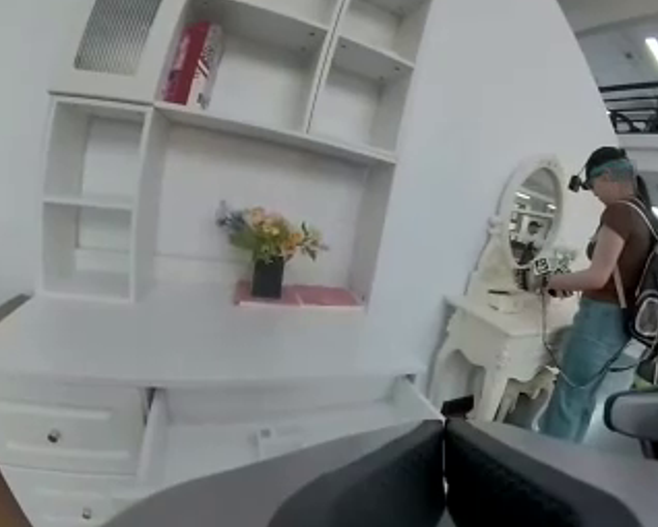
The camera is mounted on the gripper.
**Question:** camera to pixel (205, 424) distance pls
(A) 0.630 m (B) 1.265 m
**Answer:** (A)

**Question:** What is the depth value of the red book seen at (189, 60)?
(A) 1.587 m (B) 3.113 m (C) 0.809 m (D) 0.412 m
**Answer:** (C)

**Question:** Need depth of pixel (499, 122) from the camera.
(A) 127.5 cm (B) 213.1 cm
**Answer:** (A)

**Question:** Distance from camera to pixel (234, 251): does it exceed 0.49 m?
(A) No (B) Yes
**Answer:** (B)

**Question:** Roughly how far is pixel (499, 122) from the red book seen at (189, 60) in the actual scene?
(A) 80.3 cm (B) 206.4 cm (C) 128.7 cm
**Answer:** (C)

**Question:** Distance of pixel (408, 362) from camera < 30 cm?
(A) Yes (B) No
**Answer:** (B)

